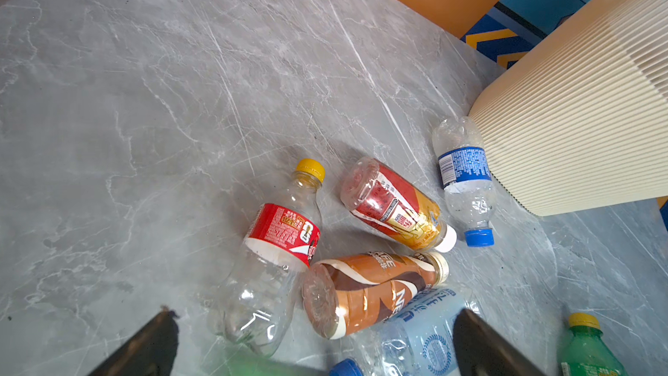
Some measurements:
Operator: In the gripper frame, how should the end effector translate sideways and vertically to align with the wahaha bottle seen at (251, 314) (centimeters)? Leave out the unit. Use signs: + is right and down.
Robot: (-4.4, 9.3)
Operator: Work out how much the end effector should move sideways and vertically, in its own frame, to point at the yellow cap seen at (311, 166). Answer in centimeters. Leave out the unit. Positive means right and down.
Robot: (-0.2, 4.2)
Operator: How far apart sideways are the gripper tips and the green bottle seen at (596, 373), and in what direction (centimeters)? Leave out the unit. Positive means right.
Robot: 32.3
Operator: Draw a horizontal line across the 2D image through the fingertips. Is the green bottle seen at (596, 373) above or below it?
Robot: below
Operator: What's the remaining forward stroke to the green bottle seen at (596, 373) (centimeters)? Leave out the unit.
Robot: 12.8
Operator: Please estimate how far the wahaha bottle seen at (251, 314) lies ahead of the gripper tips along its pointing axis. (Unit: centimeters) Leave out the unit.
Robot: 7.6
